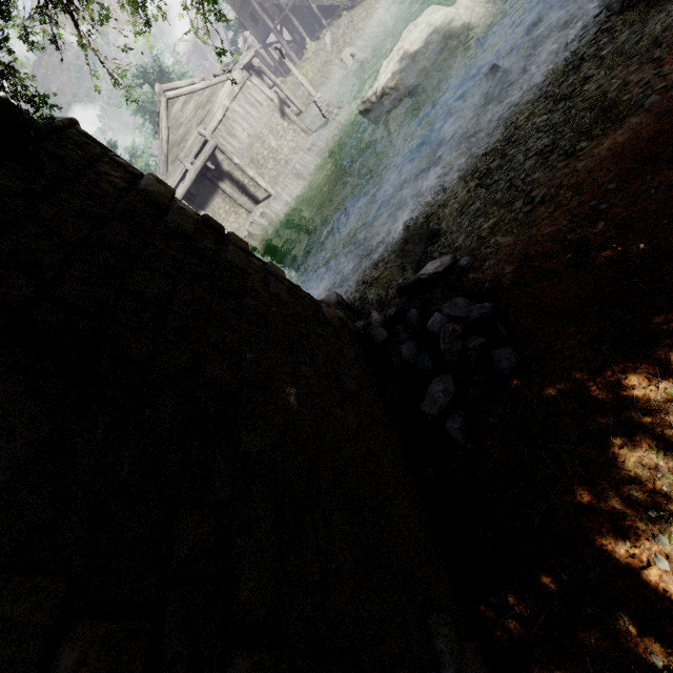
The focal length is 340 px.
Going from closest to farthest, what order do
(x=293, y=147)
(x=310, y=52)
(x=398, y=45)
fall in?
(x=398, y=45) < (x=293, y=147) < (x=310, y=52)

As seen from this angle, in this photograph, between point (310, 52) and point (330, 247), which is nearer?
point (330, 247)

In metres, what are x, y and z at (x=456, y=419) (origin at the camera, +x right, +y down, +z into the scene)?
(1.78, 1.22, 4.96)

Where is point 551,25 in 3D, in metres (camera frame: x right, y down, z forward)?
(6.74, -9.73, 10.54)

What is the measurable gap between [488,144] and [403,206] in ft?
10.8

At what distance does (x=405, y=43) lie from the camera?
660 inches

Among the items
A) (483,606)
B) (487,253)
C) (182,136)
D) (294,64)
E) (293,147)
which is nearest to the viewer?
(483,606)

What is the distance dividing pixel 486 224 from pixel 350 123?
62.6ft

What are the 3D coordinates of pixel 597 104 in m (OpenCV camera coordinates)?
(5.01, -4.45, 6.46)

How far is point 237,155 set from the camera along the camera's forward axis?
2433 centimetres

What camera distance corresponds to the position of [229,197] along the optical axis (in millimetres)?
25266

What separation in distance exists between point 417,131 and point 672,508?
627 inches

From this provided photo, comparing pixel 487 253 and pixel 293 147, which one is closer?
pixel 487 253

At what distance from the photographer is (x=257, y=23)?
105ft

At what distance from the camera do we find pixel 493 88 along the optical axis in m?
11.1

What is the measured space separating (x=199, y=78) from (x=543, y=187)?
1123 inches

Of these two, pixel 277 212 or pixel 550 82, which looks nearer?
pixel 550 82

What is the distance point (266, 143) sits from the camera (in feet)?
80.7

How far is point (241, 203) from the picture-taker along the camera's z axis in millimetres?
25609

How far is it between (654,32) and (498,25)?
10617mm

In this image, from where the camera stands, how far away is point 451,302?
19.2 feet

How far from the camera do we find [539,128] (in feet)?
25.2

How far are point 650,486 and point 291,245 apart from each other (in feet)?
64.1
